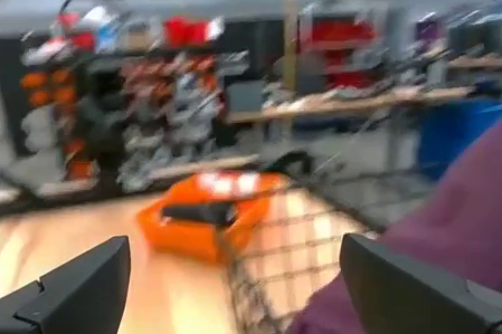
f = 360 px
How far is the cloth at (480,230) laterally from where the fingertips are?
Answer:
right: 6.1 in
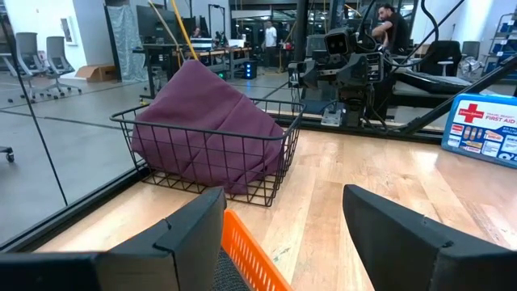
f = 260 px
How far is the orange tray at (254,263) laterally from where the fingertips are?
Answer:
left: 0.7 in
